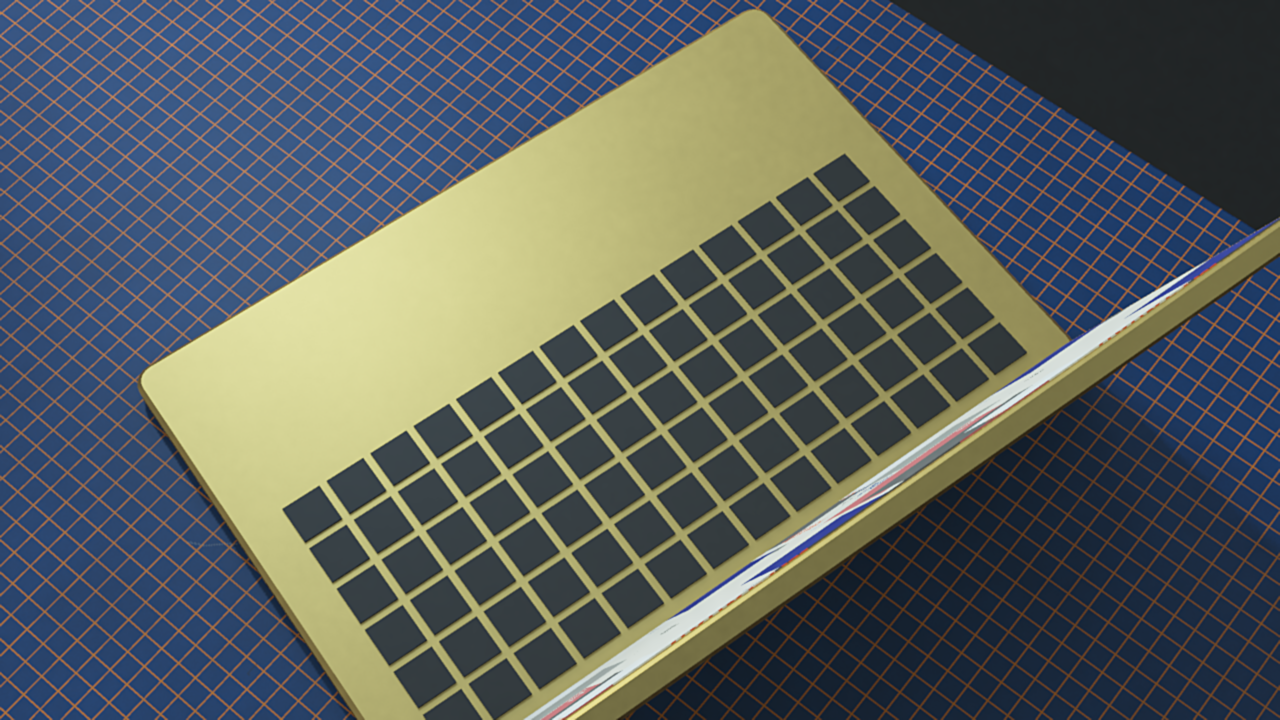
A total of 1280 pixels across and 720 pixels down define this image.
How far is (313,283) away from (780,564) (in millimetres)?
288

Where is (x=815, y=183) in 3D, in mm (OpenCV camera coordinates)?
(70, -71, 747)

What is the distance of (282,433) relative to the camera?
0.698 m

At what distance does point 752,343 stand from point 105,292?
0.842ft

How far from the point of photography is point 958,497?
0.698 m

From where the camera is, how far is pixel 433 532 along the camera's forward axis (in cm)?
67.9

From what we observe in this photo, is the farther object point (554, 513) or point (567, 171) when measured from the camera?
point (567, 171)

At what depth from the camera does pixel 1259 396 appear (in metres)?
0.717

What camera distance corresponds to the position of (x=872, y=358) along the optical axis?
71.0 centimetres

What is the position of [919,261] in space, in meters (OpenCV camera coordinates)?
(0.109, -0.038, 0.730)

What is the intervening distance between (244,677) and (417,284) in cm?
16.4

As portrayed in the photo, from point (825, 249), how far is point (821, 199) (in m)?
0.023

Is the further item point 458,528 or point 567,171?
point 567,171

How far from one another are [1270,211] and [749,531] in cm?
103.2

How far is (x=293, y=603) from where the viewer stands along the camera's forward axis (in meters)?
0.668

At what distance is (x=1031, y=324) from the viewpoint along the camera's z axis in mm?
718

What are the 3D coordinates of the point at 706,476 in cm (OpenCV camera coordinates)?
(2.4, 4.3, 68.8)

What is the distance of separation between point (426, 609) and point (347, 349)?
11.1cm

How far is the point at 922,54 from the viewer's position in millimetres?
790

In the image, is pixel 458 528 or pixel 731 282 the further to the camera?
pixel 731 282

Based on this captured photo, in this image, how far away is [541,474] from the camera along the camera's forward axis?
689mm
